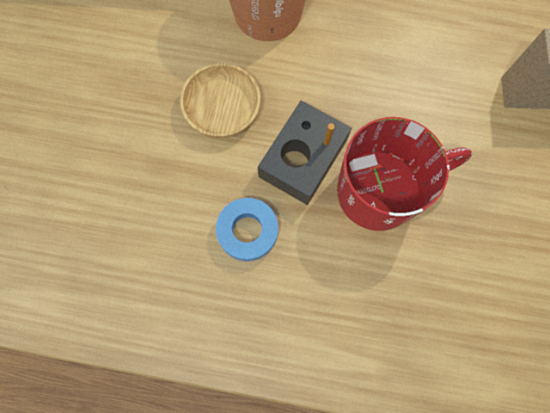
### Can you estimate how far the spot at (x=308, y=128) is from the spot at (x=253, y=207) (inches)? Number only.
4.3

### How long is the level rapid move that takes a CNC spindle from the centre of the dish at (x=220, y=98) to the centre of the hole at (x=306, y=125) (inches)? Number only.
4.0

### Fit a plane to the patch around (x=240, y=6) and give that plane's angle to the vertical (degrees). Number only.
4

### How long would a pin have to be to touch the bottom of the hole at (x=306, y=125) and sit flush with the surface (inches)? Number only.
0.5

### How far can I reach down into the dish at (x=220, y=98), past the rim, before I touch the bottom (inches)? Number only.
0.7

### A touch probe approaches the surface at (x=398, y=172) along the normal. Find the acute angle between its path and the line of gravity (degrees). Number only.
0

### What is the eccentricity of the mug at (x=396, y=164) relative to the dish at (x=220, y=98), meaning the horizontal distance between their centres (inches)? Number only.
8.0

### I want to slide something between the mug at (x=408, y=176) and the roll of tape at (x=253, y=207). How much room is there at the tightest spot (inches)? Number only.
2.8

